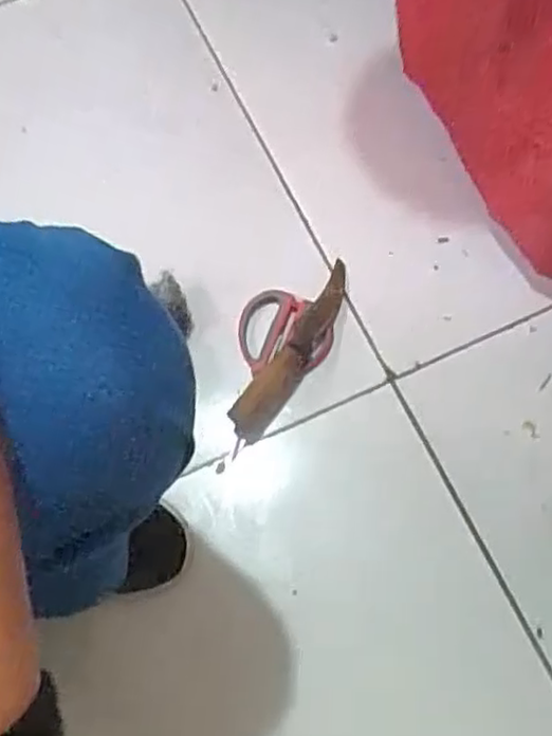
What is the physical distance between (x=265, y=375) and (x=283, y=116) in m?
0.444

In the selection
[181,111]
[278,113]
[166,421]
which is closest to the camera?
[166,421]

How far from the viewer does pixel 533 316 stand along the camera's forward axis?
0.685 m

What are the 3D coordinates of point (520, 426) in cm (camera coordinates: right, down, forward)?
(22.2, 5.3, 66.0)

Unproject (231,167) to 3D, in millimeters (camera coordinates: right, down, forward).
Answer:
(-50, -221, 805)

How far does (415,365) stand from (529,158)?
8.57 inches

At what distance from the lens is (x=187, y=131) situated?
807 mm

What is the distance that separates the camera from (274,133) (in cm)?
95.0

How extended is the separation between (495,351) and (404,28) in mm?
329

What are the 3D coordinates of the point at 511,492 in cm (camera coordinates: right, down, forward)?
(21.1, 11.1, 65.5)

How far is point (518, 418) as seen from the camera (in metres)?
0.662

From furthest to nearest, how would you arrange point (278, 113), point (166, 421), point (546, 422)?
point (278, 113) → point (546, 422) → point (166, 421)

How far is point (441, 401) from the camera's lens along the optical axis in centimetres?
67.7

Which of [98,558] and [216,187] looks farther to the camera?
[216,187]

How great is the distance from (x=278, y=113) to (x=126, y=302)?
2.411 feet

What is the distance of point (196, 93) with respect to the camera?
2.537ft

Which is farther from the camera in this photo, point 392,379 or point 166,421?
point 392,379

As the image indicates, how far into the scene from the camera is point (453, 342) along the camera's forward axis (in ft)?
2.230

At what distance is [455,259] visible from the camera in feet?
2.319

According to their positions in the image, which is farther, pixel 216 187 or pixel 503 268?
pixel 216 187

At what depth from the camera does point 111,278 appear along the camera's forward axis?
0.274 metres

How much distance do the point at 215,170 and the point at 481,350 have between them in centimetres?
35.8

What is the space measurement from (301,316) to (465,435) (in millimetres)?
186
